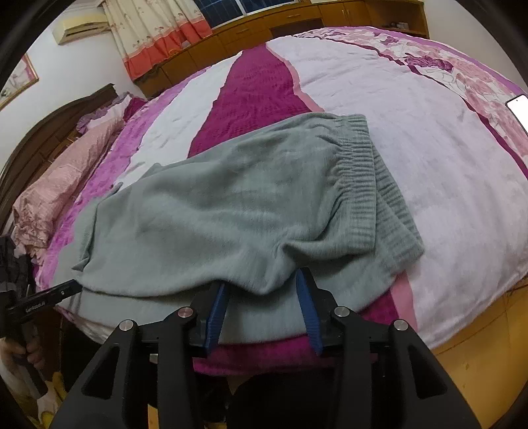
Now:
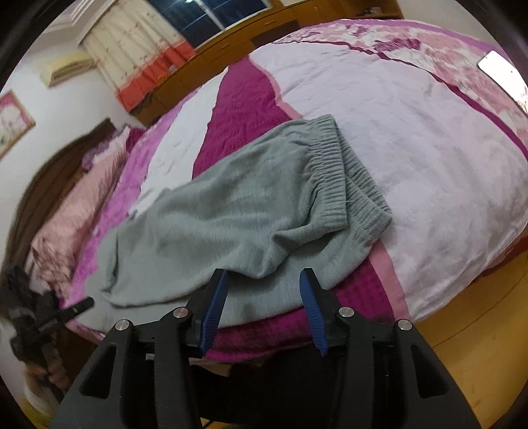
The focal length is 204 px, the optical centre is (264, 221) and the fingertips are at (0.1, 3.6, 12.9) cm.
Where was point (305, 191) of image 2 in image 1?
[327, 198]
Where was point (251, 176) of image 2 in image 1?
[261, 167]
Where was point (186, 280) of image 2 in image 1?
[168, 278]
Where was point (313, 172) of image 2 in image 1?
[340, 177]
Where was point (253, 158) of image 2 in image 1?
[267, 146]
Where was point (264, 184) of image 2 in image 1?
[277, 180]
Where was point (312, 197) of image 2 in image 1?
[334, 207]
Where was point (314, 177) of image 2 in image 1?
[340, 183]
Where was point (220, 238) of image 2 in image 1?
[217, 236]
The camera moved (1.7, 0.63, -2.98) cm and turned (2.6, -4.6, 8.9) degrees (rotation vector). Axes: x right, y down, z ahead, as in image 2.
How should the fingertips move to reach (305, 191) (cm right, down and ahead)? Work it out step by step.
In image 1: (327, 198)
Lens distortion: small
With the camera's turn undone = (327, 198) rotated by (-2.6, 4.6, -8.9) degrees = (341, 196)
Parallax in x = 341 - 305 = 36 px
Pixels from centre = 341 - 264 = 77 px
Depth = (focal length * move right - pixels from centre * move ahead) / parallax = (204 * 1.7 - 77 * (-2.98)) / 36 = (346.8 - (-229.46)) / 36 = 576.26 / 36 = 16.0 cm
Right of the camera = (x - centre x) * depth / focal length = (305 - 264) * 16.0 / 204 = 3.2 cm
Down from the camera = (y - centre y) * depth / focal length = (191 - 221) * 16.0 / 204 = -2.4 cm
From the fingertips = (right, down, depth) - fingertips = (3.2, -2.4, 16.0) - (0.1, 3.6, 12.9) = (3.1, -6.0, 3.1) cm
Between the fingers? no
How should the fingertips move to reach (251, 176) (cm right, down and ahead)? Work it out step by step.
In image 1: (261, 167)
Lens distortion: small
With the camera's turn undone = (261, 167) rotated by (-2.6, 4.6, -8.9) degrees = (270, 177)
Parallax in x = 270 - 251 = 19 px
Pixels from centre = 270 - 264 = 6 px
Depth = (focal length * move right - pixels from centre * move ahead) / parallax = (204 * 1.7 - 6 * (-2.98)) / 19 = (346.8 - (-17.88)) / 19 = 364.68 / 19 = 19.2 cm
Right of the camera = (x - centre x) * depth / focal length = (251 - 264) * 19.2 / 204 = -1.2 cm
Down from the camera = (y - centre y) * depth / focal length = (176 - 221) * 19.2 / 204 = -4.2 cm
From the fingertips = (right, down, depth) - fingertips = (-1.2, -4.2, 19.2) - (0.1, 3.6, 12.9) = (-1.3, -7.8, 6.3) cm
Between the fingers? no
